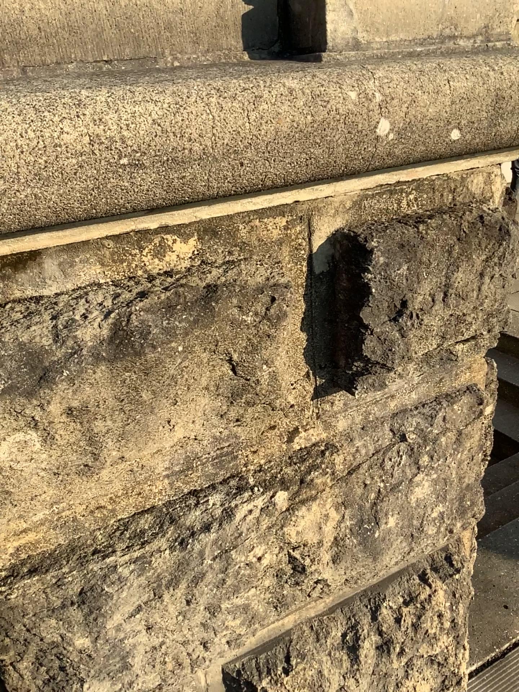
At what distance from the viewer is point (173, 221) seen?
33.5 inches

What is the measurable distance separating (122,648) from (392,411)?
0.68m

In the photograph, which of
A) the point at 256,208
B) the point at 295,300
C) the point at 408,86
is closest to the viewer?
the point at 408,86

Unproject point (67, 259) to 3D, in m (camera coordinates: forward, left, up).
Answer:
(0.80, 0.27, 0.11)

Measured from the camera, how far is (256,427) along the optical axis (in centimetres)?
106

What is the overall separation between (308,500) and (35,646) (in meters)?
0.52

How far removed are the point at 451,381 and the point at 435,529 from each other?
13.7 inches

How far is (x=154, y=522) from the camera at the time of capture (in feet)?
3.23

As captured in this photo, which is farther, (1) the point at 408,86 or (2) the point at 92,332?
(1) the point at 408,86

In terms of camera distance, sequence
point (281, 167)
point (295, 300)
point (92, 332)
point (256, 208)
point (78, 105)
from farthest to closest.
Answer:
1. point (295, 300)
2. point (256, 208)
3. point (281, 167)
4. point (92, 332)
5. point (78, 105)

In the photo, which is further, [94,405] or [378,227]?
[378,227]

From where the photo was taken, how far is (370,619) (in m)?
1.36

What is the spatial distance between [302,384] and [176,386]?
32 centimetres

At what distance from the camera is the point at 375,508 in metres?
1.20

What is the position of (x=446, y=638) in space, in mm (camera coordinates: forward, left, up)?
(1428, -467, -746)

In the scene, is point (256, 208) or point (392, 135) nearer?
point (392, 135)

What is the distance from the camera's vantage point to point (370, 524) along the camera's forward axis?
3.90 feet

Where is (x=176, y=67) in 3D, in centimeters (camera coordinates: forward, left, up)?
(83, 12, 39)

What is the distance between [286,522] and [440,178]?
71cm

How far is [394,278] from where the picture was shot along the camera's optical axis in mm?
990

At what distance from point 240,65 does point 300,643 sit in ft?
3.83

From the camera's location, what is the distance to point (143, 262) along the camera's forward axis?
854 millimetres

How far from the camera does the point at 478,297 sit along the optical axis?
1.10 meters
